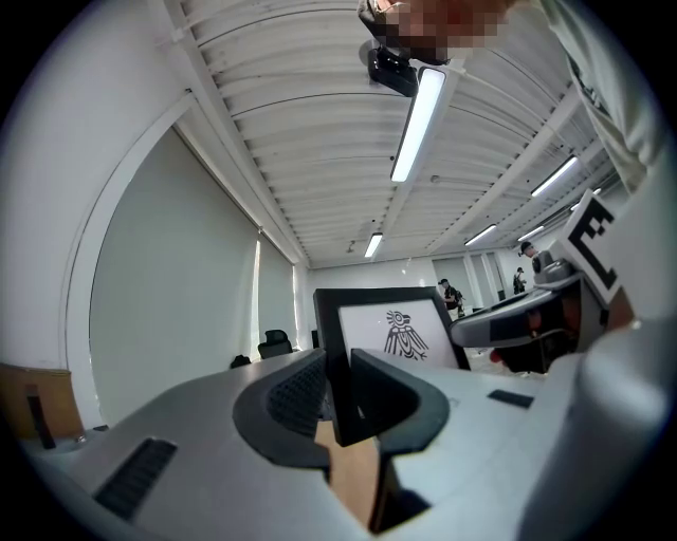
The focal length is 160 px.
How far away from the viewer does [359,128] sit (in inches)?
51.94

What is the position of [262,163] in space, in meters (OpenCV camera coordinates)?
(-0.893, -1.281, 1.584)

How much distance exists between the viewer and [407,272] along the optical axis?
16.025ft

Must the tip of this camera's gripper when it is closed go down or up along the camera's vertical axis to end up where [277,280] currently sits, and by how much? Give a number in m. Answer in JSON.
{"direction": "down", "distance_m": 0.128}

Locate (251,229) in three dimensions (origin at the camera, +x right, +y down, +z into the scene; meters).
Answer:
(-1.221, -0.579, 2.049)

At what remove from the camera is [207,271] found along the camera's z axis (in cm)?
119.6

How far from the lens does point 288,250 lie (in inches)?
128.73

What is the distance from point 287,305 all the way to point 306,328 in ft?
2.78

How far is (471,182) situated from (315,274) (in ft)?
14.46

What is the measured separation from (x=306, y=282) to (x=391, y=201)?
301.4 cm

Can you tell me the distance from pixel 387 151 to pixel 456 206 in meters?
2.23

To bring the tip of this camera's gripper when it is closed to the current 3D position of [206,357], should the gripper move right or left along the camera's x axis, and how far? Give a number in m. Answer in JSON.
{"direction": "left", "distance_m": 1.104}

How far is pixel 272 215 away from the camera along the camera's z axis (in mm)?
2274

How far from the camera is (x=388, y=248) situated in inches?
182.03

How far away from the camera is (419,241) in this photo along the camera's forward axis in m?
4.35

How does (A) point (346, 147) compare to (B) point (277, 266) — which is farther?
(B) point (277, 266)

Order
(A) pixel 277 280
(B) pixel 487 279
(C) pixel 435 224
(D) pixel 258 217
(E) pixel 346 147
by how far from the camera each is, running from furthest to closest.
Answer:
(B) pixel 487 279, (C) pixel 435 224, (A) pixel 277 280, (D) pixel 258 217, (E) pixel 346 147

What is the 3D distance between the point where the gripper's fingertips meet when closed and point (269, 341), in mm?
1939

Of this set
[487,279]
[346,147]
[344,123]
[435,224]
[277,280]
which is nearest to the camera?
[344,123]

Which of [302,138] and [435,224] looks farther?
[435,224]

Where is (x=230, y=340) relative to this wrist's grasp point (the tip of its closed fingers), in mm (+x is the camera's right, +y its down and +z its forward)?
(-1110, 662, 1264)

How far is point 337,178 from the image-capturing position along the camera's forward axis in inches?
77.99

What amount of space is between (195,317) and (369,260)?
453.8cm

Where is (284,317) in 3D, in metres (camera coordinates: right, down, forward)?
(-1.057, 0.913, 2.962)

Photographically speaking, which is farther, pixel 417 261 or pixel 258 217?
pixel 417 261

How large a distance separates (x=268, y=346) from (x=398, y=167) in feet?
8.15

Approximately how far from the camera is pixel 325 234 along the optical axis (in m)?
3.44
